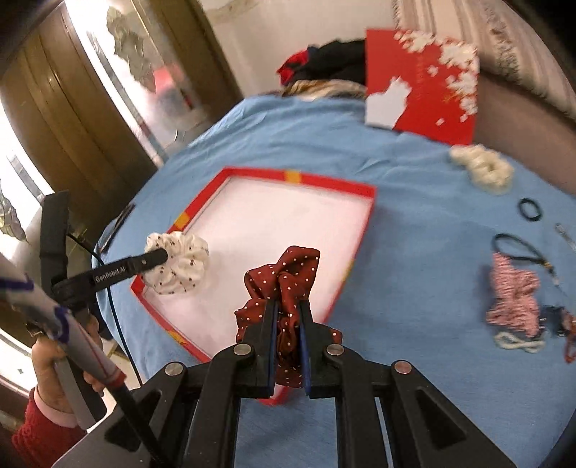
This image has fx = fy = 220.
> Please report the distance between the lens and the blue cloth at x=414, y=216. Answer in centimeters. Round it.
24
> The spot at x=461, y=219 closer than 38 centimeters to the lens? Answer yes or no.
yes
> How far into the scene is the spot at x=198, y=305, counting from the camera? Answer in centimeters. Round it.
25
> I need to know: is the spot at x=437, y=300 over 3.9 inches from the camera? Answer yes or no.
yes
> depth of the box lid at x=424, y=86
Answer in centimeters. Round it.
27
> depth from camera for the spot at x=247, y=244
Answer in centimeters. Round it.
28
